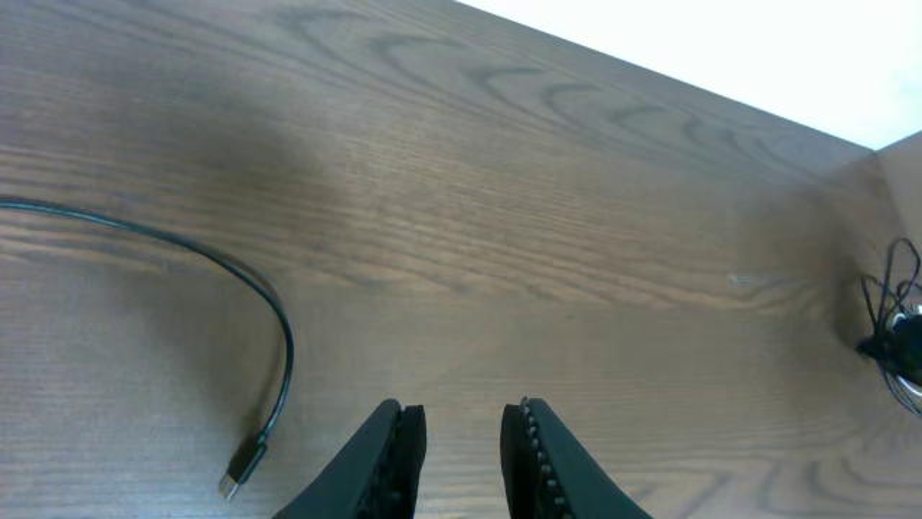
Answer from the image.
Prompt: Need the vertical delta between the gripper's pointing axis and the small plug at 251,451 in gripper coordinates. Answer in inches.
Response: down by 7.3 in

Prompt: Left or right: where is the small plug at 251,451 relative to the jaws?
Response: left

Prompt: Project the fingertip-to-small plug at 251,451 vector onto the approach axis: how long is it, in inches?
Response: ~6.1 in

